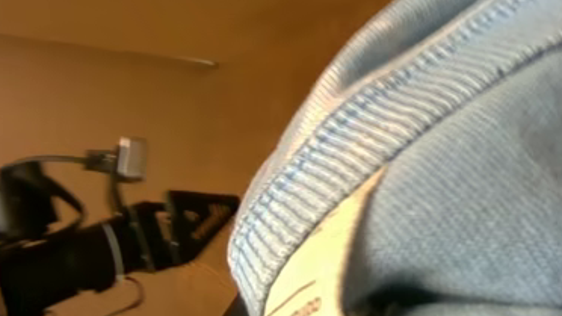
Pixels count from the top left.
the camera and the surface at (268, 37) less than 40 centimetres apart? Yes or no?
Answer: No
the camera and the surface at (68, 294) less than 80 centimetres apart? Yes or no?
Answer: Yes
the camera and the surface at (35, 275) less than 100 centimetres apart? Yes or no?
Answer: Yes
the camera and the surface at (207, 111) less than 200 centimetres apart? Yes or no?
Answer: Yes
the camera and the surface at (0, 173) less than 20 centimetres apart? Yes or no?
Answer: No
the camera and the surface at (33, 130) less than 44 centimetres apart? Yes or no?
Answer: No
Q: distance between the surface at (268, 37) and the surface at (33, 130), in cm?
Answer: Around 45.5 centimetres
